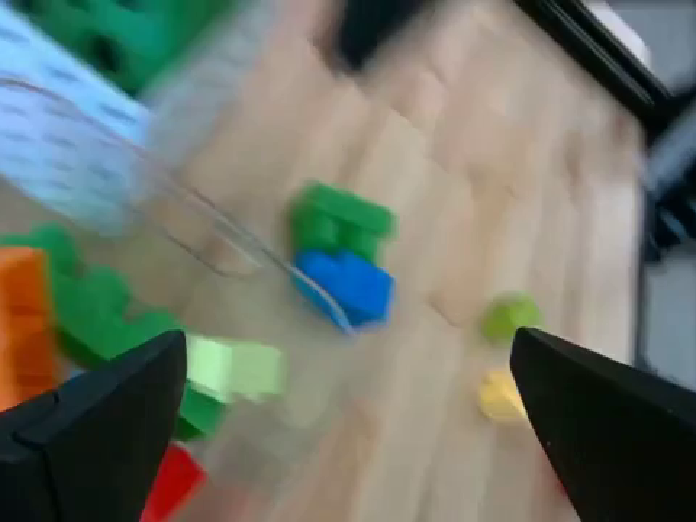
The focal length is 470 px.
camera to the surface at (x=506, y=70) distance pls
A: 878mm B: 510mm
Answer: B
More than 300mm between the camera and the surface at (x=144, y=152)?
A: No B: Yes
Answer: A
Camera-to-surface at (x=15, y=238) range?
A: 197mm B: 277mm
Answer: A
